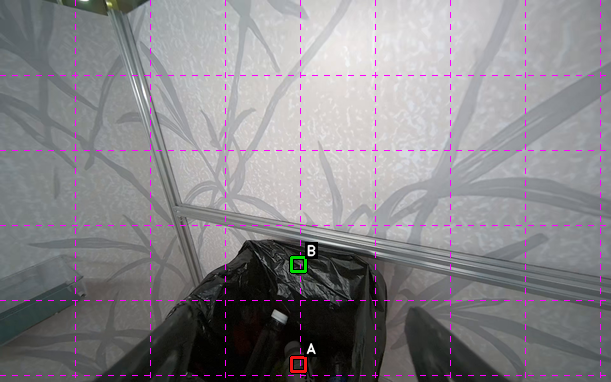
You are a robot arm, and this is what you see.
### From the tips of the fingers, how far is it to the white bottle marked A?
44.9 cm

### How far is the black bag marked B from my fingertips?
36.9 cm

